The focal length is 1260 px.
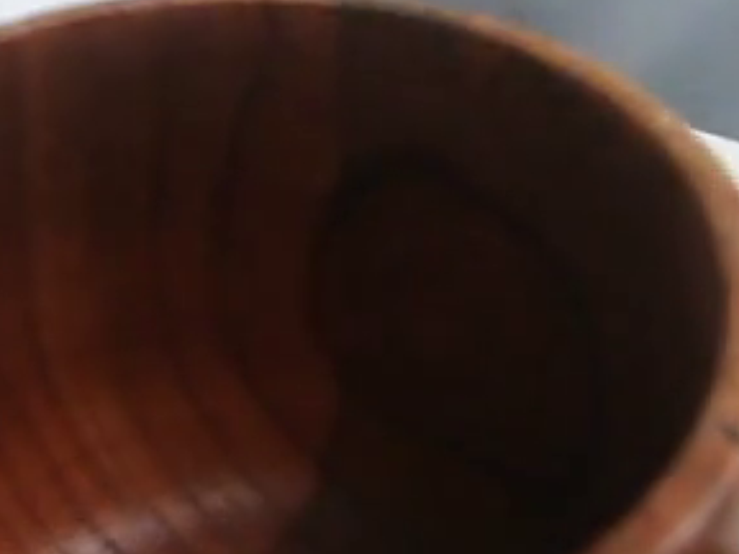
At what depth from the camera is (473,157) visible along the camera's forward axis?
11.1 cm

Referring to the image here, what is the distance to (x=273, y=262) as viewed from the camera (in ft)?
0.41

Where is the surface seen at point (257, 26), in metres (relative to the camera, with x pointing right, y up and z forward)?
(-0.010, 0.022, 0.113)

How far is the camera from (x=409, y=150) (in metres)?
0.12

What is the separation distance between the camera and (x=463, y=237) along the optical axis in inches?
4.53

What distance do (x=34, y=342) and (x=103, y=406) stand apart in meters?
0.01

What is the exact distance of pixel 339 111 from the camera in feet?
0.38

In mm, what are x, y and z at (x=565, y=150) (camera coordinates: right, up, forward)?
(15, 10, 103)

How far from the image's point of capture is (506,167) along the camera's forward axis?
0.11 metres

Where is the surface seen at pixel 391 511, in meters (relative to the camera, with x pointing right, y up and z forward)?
(0.002, -0.024, 0.127)

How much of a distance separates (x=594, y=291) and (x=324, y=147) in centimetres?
2.8

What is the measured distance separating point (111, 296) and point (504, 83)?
44 millimetres

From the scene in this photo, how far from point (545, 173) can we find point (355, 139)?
1.9cm

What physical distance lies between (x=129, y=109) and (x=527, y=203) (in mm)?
37

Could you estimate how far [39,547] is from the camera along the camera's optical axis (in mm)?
120

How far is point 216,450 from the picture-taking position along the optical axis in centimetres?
12.9

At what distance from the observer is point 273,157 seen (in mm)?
119
